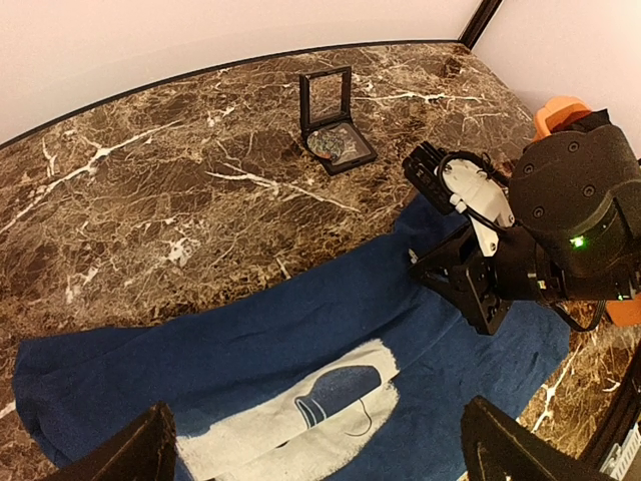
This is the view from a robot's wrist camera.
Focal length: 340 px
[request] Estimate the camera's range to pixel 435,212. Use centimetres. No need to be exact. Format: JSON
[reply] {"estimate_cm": 35}
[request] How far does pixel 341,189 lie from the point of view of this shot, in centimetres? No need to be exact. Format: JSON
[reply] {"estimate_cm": 38}
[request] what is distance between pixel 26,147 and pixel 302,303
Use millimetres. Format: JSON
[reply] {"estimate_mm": 390}
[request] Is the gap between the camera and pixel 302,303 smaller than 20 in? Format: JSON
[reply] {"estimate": true}
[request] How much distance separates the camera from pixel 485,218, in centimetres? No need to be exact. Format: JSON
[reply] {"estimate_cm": 22}
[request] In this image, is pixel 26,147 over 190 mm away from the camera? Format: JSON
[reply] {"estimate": true}
